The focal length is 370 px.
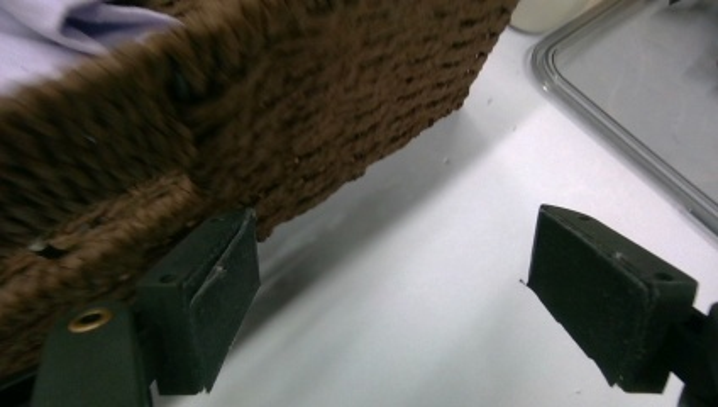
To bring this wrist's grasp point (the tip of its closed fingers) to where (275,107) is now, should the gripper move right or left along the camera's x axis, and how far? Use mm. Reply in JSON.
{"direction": "left", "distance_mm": 32}

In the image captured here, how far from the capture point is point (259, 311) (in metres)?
0.15

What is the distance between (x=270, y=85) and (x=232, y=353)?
10.5 centimetres

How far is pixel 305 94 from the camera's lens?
0.326 ft

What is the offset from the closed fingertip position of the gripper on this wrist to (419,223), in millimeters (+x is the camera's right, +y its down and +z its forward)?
(18, 3, 63)

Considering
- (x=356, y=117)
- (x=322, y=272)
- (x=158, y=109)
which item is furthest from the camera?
(x=322, y=272)

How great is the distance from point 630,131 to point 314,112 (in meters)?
0.21

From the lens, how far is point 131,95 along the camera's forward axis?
0.201 feet

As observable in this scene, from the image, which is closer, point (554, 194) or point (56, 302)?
point (56, 302)

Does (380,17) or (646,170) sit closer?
(380,17)

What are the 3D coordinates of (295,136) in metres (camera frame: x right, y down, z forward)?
(-0.019, -0.020, 0.112)

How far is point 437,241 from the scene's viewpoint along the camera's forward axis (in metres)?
0.17

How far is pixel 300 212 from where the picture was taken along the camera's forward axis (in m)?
0.16

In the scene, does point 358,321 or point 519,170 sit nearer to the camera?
point 358,321

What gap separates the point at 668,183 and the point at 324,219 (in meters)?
0.20

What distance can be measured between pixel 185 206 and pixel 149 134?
0.116 ft

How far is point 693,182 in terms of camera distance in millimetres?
210

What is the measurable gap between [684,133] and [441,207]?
0.17 m

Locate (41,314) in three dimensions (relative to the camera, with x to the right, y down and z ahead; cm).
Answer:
(-8.2, 2.9, 9.4)

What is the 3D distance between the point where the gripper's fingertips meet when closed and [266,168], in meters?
0.04

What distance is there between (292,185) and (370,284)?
0.182 feet

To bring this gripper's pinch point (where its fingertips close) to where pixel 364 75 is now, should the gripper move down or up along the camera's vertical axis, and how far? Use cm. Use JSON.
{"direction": "up", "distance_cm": 4.7}

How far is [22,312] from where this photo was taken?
0.293 ft

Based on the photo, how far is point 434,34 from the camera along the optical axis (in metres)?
0.13

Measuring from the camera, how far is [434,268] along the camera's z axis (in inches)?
6.56

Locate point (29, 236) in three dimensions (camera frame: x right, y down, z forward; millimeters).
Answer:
(-61, 6, 67)

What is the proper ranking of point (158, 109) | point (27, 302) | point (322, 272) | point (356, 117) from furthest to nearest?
point (322, 272), point (356, 117), point (27, 302), point (158, 109)
